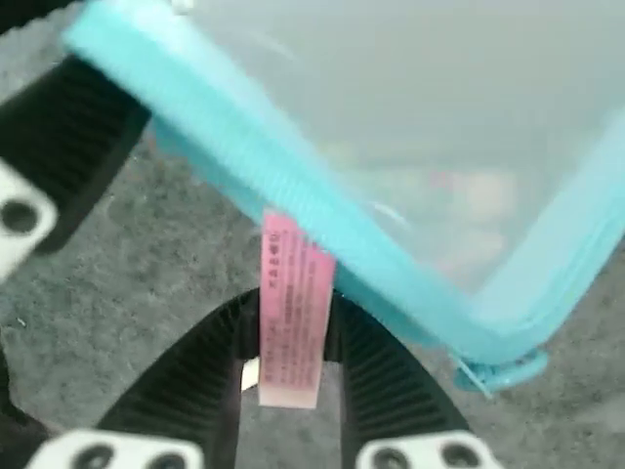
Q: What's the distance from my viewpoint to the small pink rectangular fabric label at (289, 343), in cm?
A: 12.6
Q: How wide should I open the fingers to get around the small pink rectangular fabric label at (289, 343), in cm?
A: 1.9
